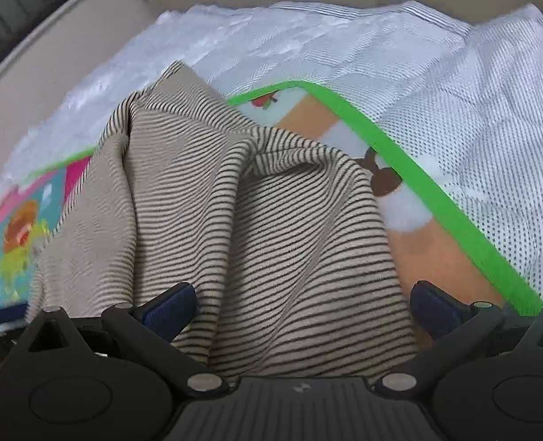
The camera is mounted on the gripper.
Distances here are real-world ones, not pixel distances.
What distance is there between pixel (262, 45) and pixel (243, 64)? about 4.0 cm
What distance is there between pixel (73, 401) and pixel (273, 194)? about 14.8 cm
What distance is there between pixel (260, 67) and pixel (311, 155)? about 17.9 cm
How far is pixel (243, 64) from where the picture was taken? about 32.5 cm
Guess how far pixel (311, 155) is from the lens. about 17.4 cm
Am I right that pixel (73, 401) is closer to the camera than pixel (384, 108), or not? yep
